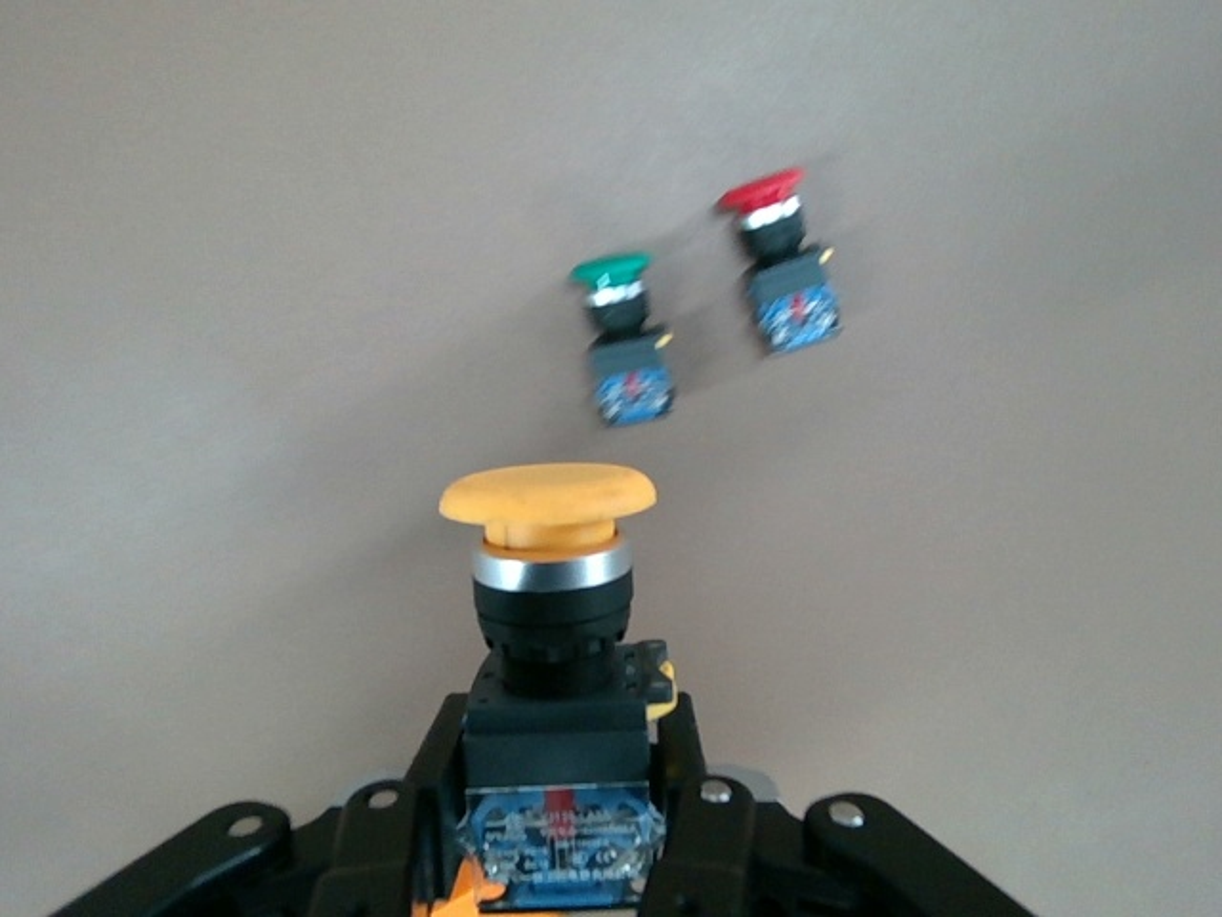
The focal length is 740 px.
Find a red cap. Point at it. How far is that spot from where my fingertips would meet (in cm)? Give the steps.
Where the fingertips would meet: pixel (566, 730), depth ≈ 16.4 cm
Red cap: pixel (770, 190), depth ≈ 32.9 cm
Ahead = object depth - fingertip depth = 32.9 - 16.4 = 16.5 cm
Right of the fingertips ≈ 8.0 cm
Down from the fingertips ≈ -18.1 cm
Straight-line distance = sqrt(ahead^2 + right^2 + down^2) = sqrt(16.5^2 + 8.0^2 + (-18.1)^2) = 25.8 cm
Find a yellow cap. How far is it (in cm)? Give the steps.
Pixel: (562, 507)
Edges: (440, 509), (644, 509)
Span in pixels = 644 - 440 = 204 px
Real span ≈ 3.8 cm
Depth = focal length * real span / span in pixels = 740 * 3.8 / 204 = 13.8 cm
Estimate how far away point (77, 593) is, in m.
0.433
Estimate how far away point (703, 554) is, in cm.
41.2
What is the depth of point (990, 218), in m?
0.355
